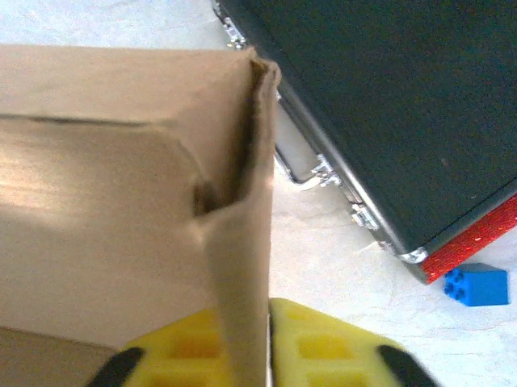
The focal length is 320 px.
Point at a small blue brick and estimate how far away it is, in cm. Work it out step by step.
Pixel: (477, 284)
Edges: (474, 262), (476, 305)
Size in pixels = sqrt((476 - 474)^2 + (305 - 262)^2) = 43 px
Actual size ≈ 4.1 cm
Distance = focal length * actual size / size in pixels = 320 * 4.1 / 43 = 30.5 cm
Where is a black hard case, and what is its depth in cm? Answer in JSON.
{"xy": [388, 105], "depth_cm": 24.9}
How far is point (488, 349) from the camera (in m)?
0.32
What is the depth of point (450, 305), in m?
0.32
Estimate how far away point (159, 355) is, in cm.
6.2
